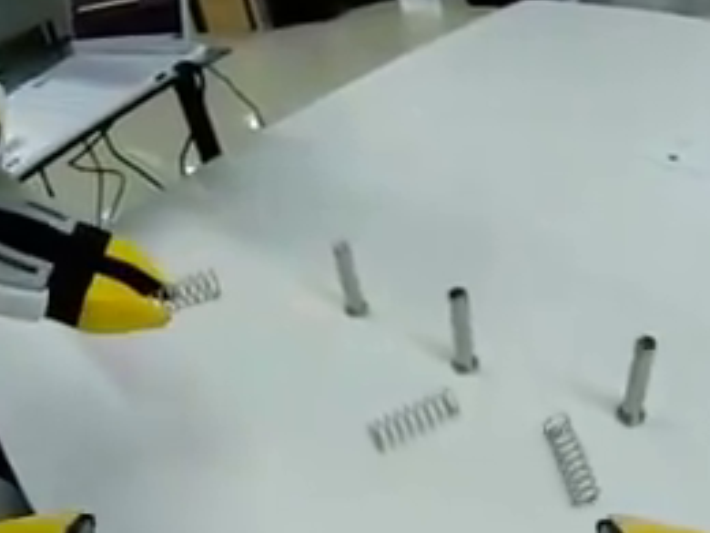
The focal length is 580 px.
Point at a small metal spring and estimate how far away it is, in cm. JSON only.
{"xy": [435, 411], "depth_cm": 32.6}
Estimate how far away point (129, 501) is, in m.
0.316
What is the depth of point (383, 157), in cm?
60.2
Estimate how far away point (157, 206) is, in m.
0.637
